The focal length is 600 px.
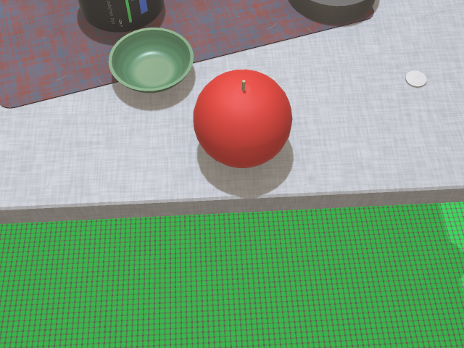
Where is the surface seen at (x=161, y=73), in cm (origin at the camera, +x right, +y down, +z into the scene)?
(-6.8, -9.6, 57.4)

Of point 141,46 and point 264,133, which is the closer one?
point 264,133

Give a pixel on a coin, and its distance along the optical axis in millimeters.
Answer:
(415, 78), 576 millimeters

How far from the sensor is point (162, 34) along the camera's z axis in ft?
1.91

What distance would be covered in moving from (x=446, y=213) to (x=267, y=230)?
40.6cm

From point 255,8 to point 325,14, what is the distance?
0.245 ft

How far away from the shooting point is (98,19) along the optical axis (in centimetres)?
58.9

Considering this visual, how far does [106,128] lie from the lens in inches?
21.50

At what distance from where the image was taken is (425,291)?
125.0 centimetres

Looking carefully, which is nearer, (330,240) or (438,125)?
(438,125)

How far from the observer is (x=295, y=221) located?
52.56 inches

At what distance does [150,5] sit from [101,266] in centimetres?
80.1

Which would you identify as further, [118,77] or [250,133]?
[118,77]

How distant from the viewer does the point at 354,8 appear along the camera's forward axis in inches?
23.72

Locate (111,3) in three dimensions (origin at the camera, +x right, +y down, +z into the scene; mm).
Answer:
(-115, -162, 568)

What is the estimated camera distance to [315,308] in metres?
1.23

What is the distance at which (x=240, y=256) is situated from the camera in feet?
4.23

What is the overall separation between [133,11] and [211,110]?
0.17 meters
